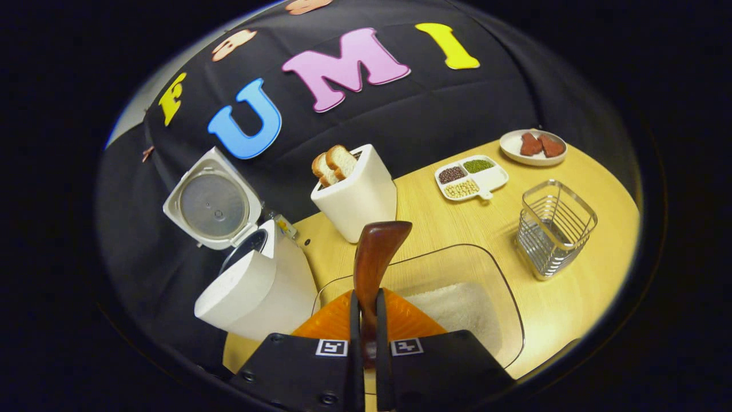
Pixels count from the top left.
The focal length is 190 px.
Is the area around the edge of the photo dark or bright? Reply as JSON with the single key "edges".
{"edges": "dark"}
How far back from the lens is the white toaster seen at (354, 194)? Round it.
33 cm
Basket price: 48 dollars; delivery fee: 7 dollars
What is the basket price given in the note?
The basket price is 48 dollars.
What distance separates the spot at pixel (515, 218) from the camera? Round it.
24 cm
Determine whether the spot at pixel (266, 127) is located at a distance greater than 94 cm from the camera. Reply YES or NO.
NO
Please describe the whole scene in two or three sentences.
A gripper holds a brown wooden utensil above a clear container on a pale wooden table. Around it are a white toaster with bread, an open white rice cooker, a metal wire basket, a divided white dish and a plate with reddish-brown pieces of food. Behind the table is a black cloth with large colourful letters on it.
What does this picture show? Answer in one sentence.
It shows a wide-angle view of a gripper holding a wooden utensil over a table set with kitchen items and food, with colourful letters on a black cloth behind.
